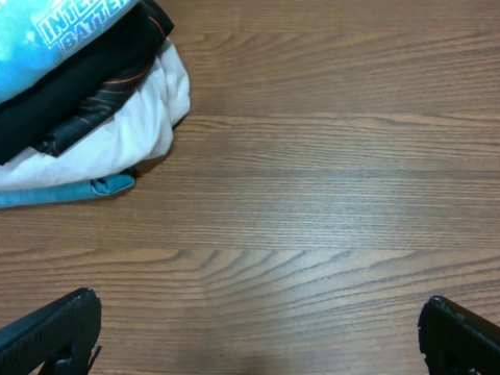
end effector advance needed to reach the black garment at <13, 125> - 211mm
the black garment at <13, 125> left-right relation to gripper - left
